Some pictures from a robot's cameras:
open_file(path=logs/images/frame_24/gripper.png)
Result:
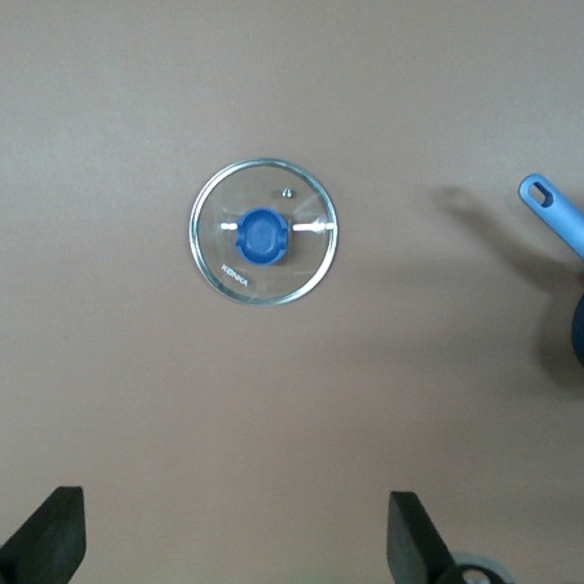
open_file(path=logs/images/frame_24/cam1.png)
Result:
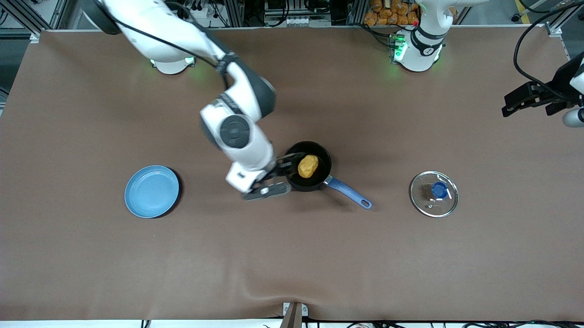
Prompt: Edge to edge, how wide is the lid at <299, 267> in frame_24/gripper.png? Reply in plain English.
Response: Best guess: 17.7cm.

